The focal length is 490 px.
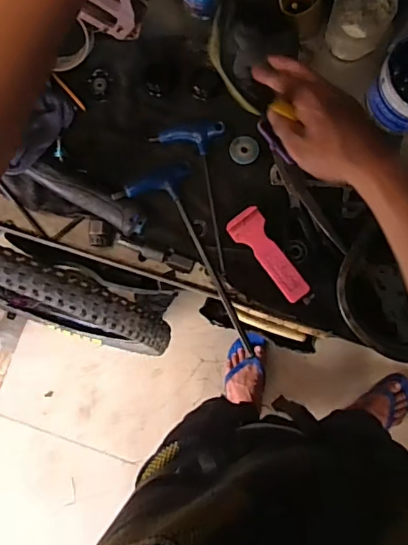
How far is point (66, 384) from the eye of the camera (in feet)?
4.835

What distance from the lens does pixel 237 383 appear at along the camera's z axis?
4.553 feet

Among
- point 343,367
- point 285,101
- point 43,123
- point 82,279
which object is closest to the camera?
point 285,101

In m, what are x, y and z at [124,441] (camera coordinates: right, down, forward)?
(-0.211, 0.440, 1.437)

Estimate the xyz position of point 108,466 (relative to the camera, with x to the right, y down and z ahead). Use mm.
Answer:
(-251, 501, 1435)

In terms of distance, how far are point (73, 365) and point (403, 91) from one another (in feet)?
3.891

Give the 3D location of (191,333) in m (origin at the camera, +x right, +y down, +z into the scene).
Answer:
(-0.034, 0.163, 1.450)

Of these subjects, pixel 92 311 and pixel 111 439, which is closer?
pixel 92 311

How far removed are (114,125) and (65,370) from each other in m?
0.999

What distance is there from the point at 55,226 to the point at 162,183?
151 millimetres

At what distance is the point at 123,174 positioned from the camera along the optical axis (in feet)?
2.040

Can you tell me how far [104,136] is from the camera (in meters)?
0.631

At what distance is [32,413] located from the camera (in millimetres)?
1474

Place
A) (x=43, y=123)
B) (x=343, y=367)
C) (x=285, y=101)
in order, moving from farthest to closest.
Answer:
(x=343, y=367) → (x=43, y=123) → (x=285, y=101)

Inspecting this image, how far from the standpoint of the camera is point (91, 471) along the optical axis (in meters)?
1.437

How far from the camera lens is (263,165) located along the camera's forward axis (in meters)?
0.606

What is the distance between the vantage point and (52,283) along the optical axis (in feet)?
2.781

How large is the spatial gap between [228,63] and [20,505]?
1.333 m

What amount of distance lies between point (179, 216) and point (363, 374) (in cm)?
95.7

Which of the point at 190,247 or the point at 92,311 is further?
the point at 92,311

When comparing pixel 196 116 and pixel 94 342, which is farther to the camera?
pixel 94 342

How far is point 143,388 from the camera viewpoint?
1.440m

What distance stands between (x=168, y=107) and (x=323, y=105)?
0.945ft
